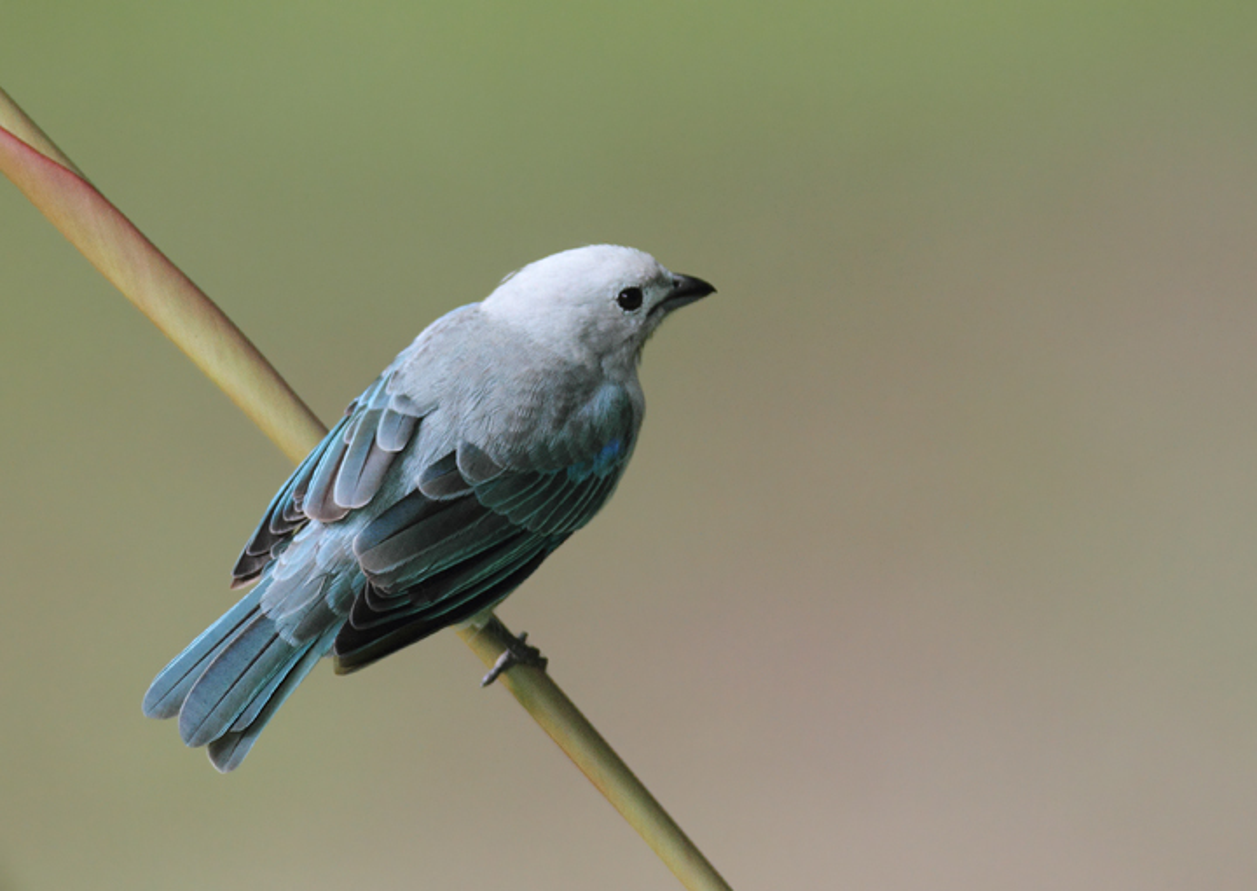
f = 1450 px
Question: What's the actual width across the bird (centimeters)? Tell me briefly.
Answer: 6.8 cm or so.

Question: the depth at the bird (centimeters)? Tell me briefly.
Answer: The depth is 31.4 cm.

